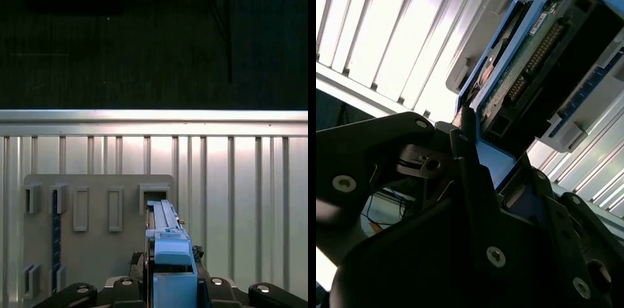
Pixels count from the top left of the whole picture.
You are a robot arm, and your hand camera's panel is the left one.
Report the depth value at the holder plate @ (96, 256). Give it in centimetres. 34.4 centimetres
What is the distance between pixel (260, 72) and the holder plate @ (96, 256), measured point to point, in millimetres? 1156 millimetres
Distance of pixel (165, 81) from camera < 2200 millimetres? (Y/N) Y
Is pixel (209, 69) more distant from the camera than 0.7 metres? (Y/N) Y
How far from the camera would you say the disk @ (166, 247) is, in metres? 0.132 metres
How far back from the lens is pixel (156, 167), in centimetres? 35.8 centimetres
